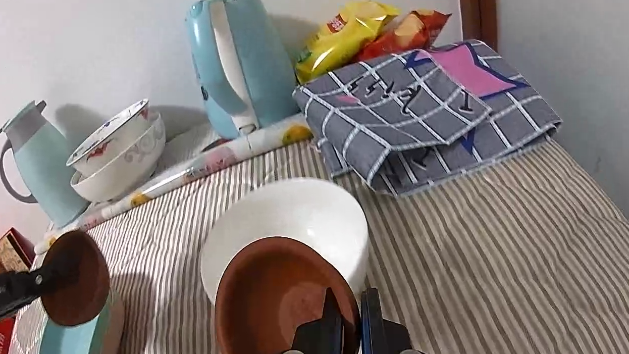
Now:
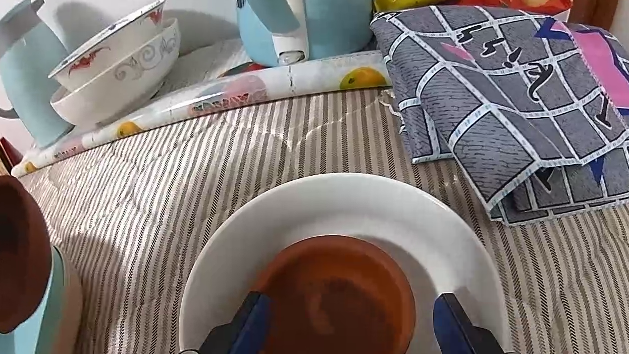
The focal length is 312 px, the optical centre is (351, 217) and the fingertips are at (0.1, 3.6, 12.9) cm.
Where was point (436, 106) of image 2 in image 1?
[333, 137]
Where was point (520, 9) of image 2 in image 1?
[392, 53]
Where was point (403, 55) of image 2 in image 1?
[312, 112]
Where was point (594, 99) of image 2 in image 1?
[457, 96]
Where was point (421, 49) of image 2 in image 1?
[321, 105]
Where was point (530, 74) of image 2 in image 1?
[403, 97]
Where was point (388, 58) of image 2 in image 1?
[306, 116]
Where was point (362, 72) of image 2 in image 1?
[294, 130]
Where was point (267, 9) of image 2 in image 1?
[223, 99]
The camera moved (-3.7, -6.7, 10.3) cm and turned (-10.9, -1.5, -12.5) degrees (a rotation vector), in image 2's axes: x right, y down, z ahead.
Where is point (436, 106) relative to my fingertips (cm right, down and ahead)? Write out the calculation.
In image 1: (333, 137)
Lens distortion: too large to triangulate
Depth by eye: about 16.8 cm
Right of the camera: about 4.9 cm
Down from the camera: about -6.4 cm
Offset = (right, down, depth) - fingertips = (4.9, -6.4, 16.8) - (0.1, 3.6, 12.9) = (4.8, -10.0, 3.9) cm
Between the fingers? no
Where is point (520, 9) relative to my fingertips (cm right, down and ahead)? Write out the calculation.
In image 1: (392, 53)
Lens distortion: too large to triangulate
Depth by eye: about 19.6 cm
Right of the camera: about 14.6 cm
Down from the camera: about -18.1 cm
Offset = (right, down, depth) - fingertips = (14.6, -18.1, 19.6) - (0.1, 3.6, 12.9) = (14.5, -21.7, 6.7) cm
Between the fingers? no
